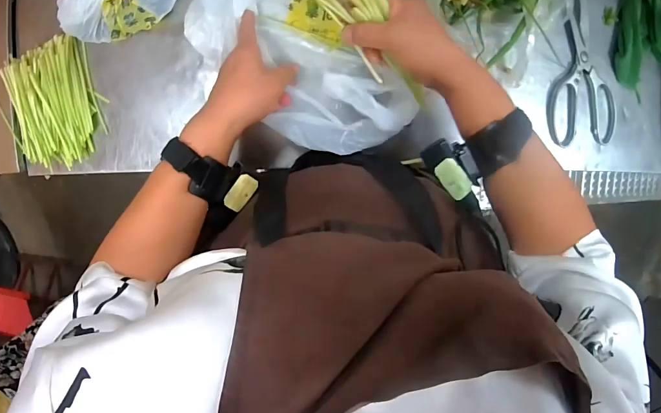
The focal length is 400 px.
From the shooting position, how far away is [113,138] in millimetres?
459

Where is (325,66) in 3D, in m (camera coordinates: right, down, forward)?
(-0.003, -0.154, 0.420)

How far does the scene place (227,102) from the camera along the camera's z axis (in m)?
0.339

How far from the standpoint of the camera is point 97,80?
1.431 ft

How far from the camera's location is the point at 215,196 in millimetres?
358

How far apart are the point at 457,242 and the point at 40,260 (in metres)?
1.712

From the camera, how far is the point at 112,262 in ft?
0.987

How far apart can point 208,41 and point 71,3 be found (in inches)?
6.86

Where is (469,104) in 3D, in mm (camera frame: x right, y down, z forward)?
(120, -84, 317)

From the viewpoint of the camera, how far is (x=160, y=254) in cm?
30.8

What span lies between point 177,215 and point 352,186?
162 mm

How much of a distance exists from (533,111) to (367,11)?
26.6 cm

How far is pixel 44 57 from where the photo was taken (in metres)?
0.394

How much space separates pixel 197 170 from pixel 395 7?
23.1cm

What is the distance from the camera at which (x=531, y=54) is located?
0.432 metres

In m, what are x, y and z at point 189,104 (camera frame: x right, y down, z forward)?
(-0.169, -0.124, 0.449)

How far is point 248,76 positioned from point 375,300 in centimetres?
24.5

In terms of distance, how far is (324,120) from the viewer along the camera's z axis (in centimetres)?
43.1
